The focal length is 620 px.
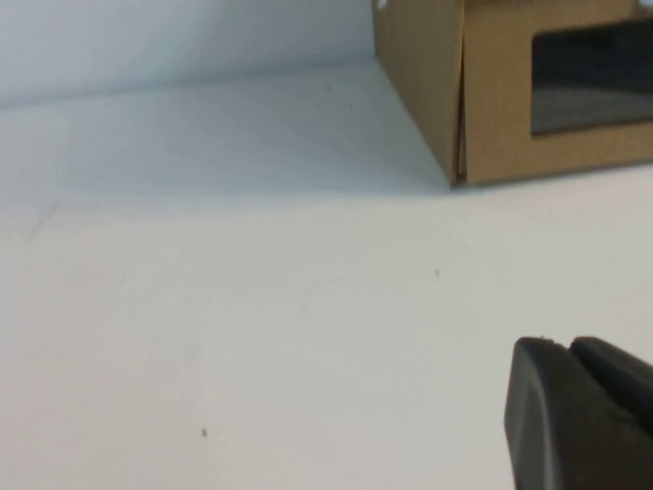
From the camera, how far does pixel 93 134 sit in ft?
2.037

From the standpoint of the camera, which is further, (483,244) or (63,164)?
(63,164)

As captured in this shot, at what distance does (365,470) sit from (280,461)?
0.126ft

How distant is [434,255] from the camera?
1.281 ft

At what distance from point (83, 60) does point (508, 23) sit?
494mm

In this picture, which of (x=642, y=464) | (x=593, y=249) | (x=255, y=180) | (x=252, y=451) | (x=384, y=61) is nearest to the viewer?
(x=642, y=464)

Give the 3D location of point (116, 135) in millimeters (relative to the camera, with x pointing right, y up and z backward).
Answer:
(-201, 114, -612)

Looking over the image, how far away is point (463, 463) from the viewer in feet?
0.873

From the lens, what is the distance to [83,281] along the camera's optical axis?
1.342 feet

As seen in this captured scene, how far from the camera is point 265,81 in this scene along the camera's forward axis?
0.703m

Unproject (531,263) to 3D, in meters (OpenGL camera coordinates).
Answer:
(0.125, -0.008, -0.374)

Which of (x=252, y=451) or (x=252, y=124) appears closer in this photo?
(x=252, y=451)

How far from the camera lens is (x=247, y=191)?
1.604 feet

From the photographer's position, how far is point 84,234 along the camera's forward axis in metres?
0.459

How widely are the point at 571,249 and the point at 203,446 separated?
24.5 cm

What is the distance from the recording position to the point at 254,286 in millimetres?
384

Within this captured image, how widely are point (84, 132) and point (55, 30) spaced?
0.138 m

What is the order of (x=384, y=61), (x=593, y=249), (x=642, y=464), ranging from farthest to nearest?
(x=384, y=61) > (x=593, y=249) > (x=642, y=464)

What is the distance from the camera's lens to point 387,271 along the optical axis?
1.255ft

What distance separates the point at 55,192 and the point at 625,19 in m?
0.445

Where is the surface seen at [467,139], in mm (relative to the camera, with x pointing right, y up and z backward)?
(100, 77, -429)

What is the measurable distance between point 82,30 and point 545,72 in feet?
1.638
